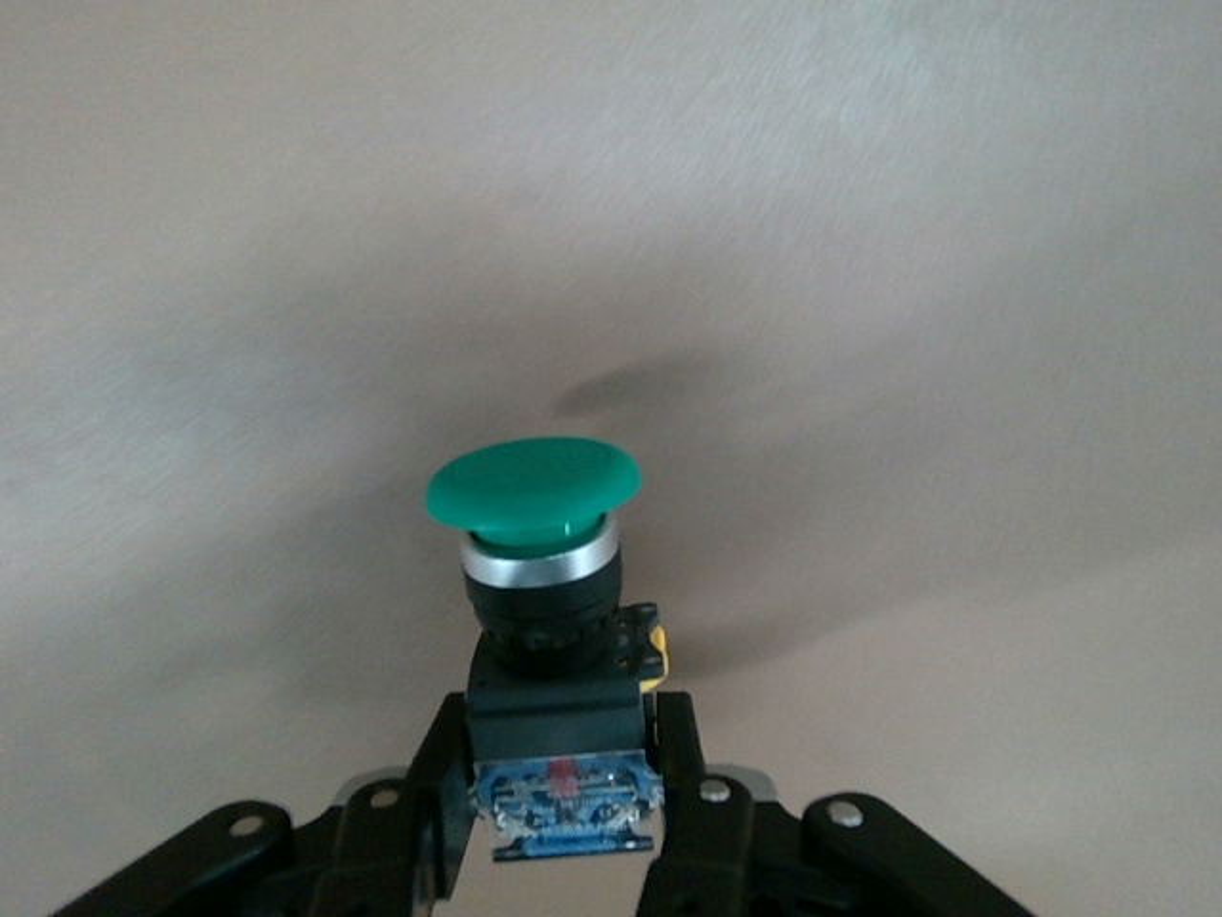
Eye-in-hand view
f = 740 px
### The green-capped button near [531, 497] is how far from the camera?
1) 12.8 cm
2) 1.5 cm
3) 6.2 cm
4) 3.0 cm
1

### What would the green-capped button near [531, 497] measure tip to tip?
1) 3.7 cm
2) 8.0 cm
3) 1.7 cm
1

